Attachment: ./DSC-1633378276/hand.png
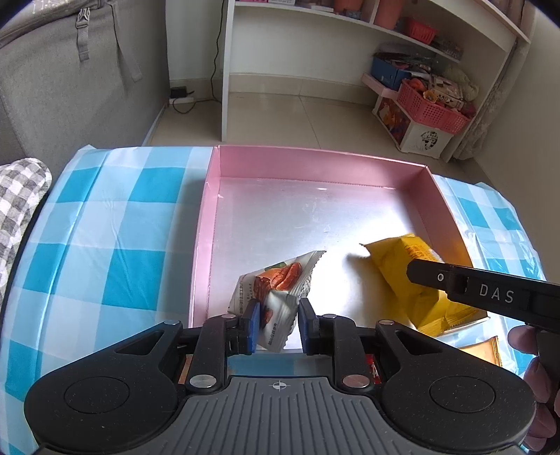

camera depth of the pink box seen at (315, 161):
27.5 centimetres
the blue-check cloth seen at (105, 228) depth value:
22.3 centimetres
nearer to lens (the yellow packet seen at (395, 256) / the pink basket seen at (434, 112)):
the yellow packet
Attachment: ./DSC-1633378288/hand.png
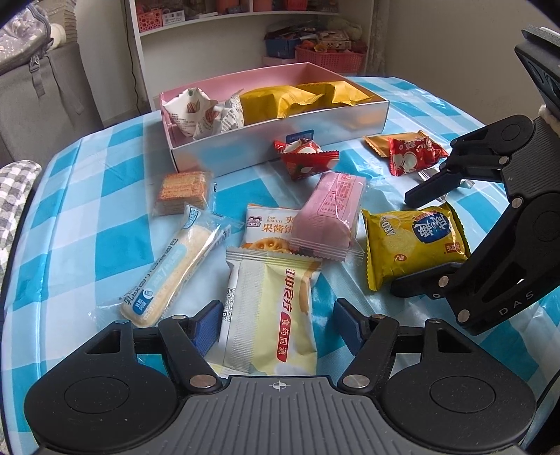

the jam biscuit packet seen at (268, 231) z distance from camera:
19.0 centimetres
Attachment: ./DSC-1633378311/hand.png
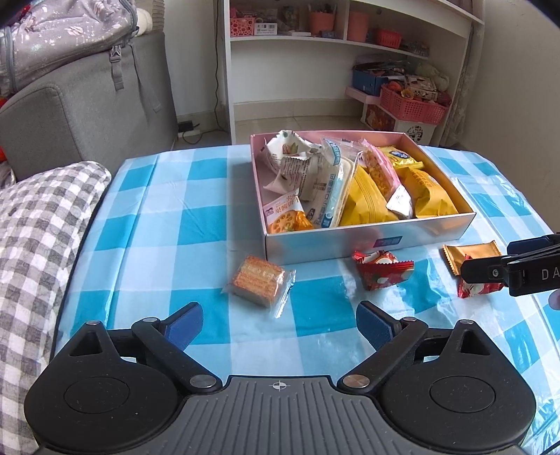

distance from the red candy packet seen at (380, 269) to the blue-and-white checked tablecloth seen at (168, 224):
23.4 centimetres
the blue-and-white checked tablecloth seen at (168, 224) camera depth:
28.8 centimetres
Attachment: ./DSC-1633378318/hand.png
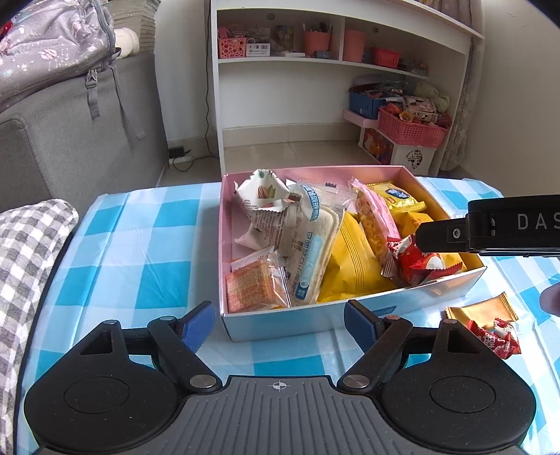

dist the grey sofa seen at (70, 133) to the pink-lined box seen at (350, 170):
46.3 centimetres
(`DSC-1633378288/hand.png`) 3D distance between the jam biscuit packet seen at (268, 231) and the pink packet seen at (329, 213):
4.8 centimetres
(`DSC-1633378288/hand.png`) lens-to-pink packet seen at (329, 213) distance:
16.7 centimetres
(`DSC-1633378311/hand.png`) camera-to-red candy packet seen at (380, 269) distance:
21.1 centimetres
